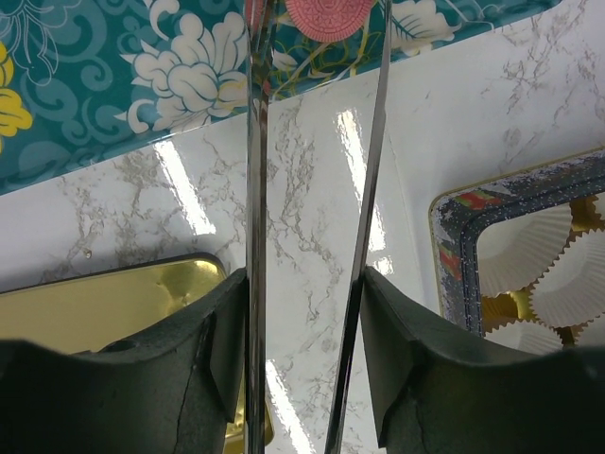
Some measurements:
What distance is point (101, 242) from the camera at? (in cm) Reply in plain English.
Seen from the camera, point (101, 242) lies at a depth of 22.8 centimetres.
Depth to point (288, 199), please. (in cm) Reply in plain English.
The picture puts point (288, 199) at a depth of 23.5 centimetres.
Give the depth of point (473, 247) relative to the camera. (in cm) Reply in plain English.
From where the picture was taken, point (473, 247) is about 20.5 centimetres away.
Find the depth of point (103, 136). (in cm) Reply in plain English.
The range from the camera to point (103, 136) is 20.3 centimetres.
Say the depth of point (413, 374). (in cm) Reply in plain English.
Relative to the camera, point (413, 374) sits at a depth of 7.2 centimetres.
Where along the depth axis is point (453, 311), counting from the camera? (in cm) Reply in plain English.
Relative to the camera, point (453, 311) sits at a depth of 26.0 centimetres.
